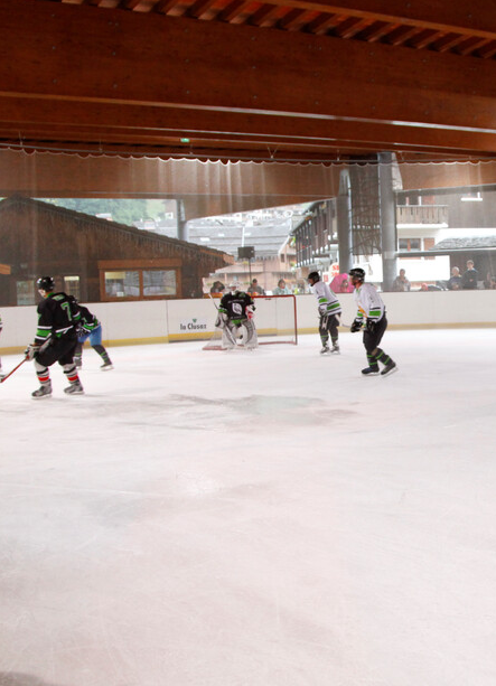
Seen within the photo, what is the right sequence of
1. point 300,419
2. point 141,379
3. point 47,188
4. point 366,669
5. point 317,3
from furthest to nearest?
point 47,188
point 141,379
point 317,3
point 300,419
point 366,669

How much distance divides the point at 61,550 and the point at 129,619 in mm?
650

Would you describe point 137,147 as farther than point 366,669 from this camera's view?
Yes

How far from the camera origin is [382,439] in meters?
4.13

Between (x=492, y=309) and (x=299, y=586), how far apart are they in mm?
13543

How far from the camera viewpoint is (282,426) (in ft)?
15.2

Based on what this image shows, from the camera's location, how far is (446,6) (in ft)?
21.0

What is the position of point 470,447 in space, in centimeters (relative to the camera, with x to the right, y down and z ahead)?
(122, 57, 382)

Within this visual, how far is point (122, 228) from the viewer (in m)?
13.3

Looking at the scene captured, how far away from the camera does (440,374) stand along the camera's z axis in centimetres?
717

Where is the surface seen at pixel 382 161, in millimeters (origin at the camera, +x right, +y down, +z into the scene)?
(2828, -3817, 14735)

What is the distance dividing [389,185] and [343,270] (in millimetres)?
2042

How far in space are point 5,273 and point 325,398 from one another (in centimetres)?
821

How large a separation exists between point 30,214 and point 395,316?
7516mm

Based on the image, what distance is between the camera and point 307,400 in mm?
5806

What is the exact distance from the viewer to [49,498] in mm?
3075

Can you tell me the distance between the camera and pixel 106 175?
1318 centimetres

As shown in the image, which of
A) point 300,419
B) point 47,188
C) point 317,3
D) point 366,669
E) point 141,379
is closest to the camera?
point 366,669

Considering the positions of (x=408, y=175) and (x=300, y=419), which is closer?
(x=300, y=419)

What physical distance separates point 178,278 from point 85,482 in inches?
417

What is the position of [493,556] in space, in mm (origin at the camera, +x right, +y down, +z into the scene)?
(773, 674, 2206)

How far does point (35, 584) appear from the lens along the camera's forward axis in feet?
6.93

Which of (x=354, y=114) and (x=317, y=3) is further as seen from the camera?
(x=354, y=114)
